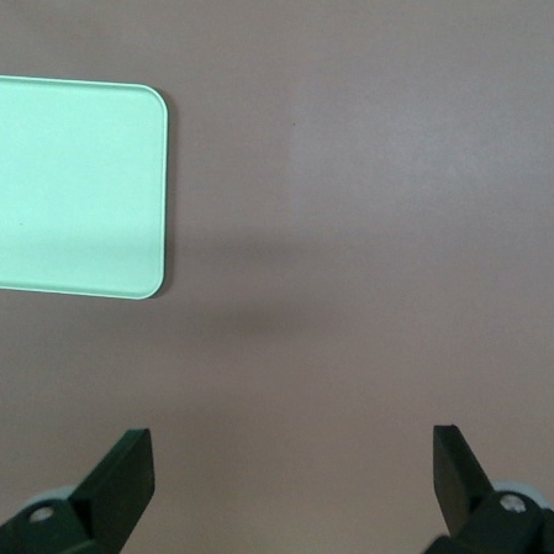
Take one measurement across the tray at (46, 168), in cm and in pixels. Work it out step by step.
Actual size: about 26.9 cm
Edges: (37, 291), (51, 79)
Apparent size = sqrt((51 - 37)^2 + (291 - 79)^2) = 212 px
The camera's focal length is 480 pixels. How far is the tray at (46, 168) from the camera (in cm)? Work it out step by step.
Depth = focal length * actual size / apparent size = 480 * 26.9 / 212 = 60.9 cm
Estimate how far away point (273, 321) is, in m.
0.620
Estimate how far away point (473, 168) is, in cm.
58.1
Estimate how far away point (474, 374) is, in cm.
61.9
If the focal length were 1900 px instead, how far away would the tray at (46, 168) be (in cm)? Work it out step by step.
Depth = focal length * actual size / apparent size = 1900 * 26.9 / 212 = 241.1 cm
